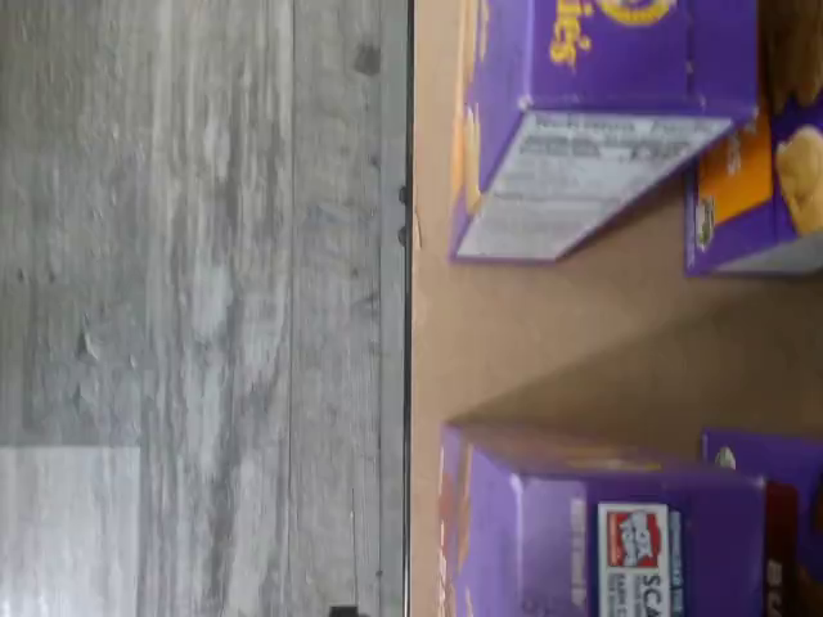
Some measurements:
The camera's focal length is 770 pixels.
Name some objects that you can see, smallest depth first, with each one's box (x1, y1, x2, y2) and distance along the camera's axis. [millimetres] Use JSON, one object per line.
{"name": "purple cracker box", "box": [439, 427, 765, 617], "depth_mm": 140}
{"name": "purple cracker box", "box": [451, 0, 757, 261], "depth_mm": 152}
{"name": "purple cracker box", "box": [685, 99, 823, 275], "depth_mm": 278}

